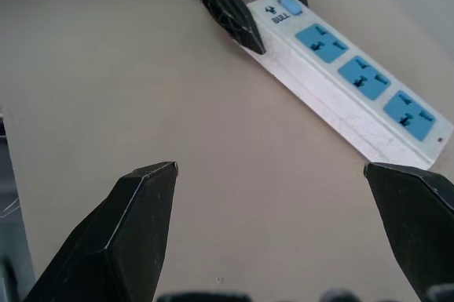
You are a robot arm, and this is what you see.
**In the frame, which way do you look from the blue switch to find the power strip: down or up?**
down

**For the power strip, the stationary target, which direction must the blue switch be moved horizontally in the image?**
right

